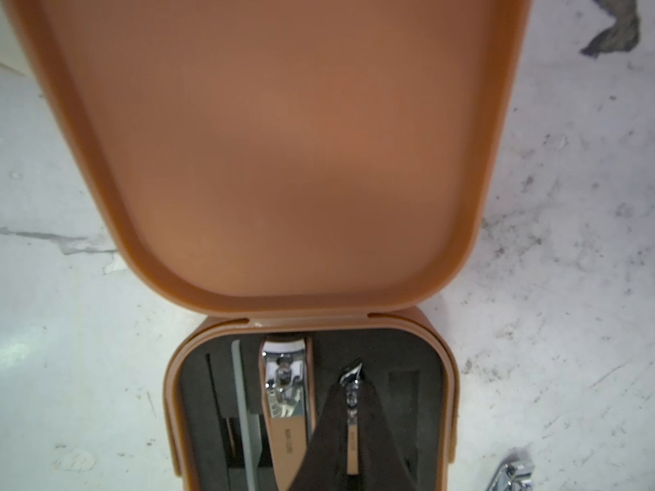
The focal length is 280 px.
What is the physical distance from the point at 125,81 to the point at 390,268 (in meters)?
0.087

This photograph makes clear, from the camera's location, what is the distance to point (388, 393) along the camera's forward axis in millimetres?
108

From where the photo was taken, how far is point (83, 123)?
7.8cm

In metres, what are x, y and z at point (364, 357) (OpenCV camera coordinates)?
(0.014, 0.039, 0.104)

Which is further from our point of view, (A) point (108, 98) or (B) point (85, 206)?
(B) point (85, 206)

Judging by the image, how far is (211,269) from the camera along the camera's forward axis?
0.312 feet

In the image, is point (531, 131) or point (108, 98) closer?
point (108, 98)

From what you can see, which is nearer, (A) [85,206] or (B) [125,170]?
(B) [125,170]

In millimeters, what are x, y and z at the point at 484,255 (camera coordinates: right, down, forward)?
(66, 4, 111)

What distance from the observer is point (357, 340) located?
0.102 metres

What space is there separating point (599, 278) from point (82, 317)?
0.219 meters

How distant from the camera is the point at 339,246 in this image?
0.088m

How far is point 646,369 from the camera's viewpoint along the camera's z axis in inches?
4.70

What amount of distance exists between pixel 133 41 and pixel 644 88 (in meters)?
0.169

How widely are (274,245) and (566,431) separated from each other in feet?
0.536

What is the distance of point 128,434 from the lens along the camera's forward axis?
13.6 centimetres

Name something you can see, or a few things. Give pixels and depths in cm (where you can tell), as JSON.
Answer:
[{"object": "broad clipper", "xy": [287, 397], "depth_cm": 10.3}, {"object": "slim bronze clipper", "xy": [351, 445]}]

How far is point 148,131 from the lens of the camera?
0.261 ft
